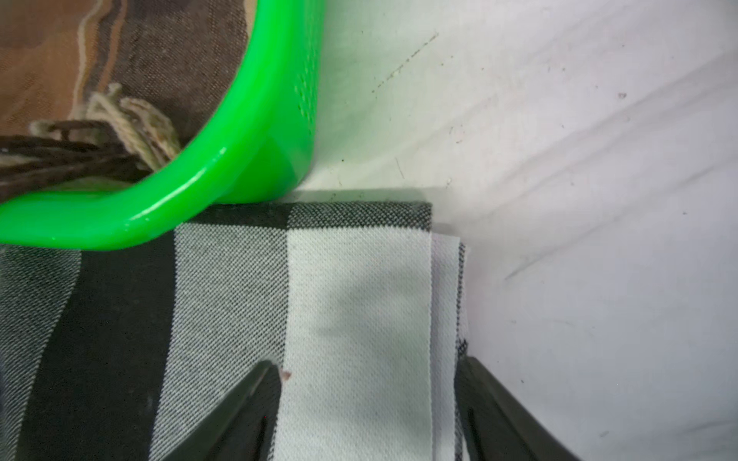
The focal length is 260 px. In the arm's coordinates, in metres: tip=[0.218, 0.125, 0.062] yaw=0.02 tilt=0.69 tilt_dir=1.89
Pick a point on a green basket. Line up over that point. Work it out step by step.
Green basket: pixel (244, 162)
Going straight down, the gripper lands at: (381, 351)
Gap right in the image ~ -0.027 m
Gap up in the image ~ 0.063 m
Image right, in the arm's axes = (cos(yaw), sin(yaw)) = (cos(0.02), sin(0.02)) = (1.000, 0.020)
Image up, in the arm's axes = (-sin(yaw), cos(yaw)) = (-0.020, 1.000)
Move = gap right * image right + gap up * image up = -0.027 * (1.000, 0.020) + 0.063 * (-0.020, 1.000) = (-0.028, 0.062) m
New position = tip + move = (0.218, 0.125) + (-0.028, 0.062) = (0.190, 0.187) m
Distance to move = sqrt((-0.028)**2 + 0.062**2) = 0.068 m
Lined up already (within 0.02 m)? 0.068 >= 0.02, so no
